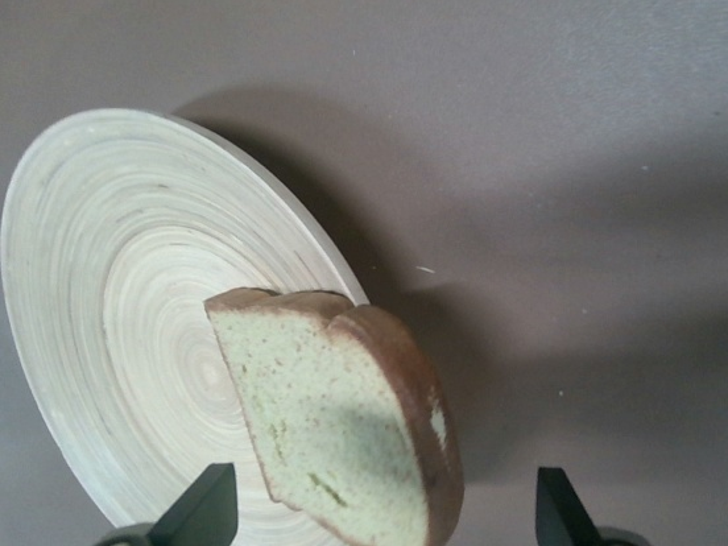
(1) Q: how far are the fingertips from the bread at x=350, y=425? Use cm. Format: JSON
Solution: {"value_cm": 3.9}
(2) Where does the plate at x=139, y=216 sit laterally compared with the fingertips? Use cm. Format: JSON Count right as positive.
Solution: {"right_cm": -14.5}
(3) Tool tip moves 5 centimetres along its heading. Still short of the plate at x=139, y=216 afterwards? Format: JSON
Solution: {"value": true}
